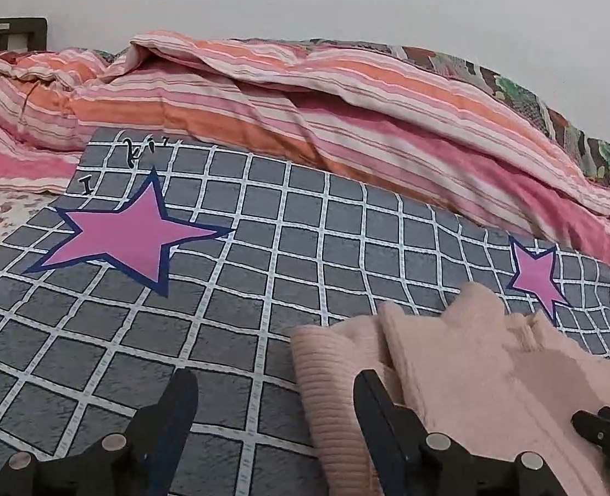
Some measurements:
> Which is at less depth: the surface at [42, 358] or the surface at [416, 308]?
The surface at [42, 358].
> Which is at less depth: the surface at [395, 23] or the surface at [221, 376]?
The surface at [221, 376].
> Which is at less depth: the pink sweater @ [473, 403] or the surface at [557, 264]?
The pink sweater @ [473, 403].
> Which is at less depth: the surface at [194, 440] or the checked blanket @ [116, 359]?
The surface at [194, 440].
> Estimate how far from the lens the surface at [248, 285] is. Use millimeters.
About 250mm.
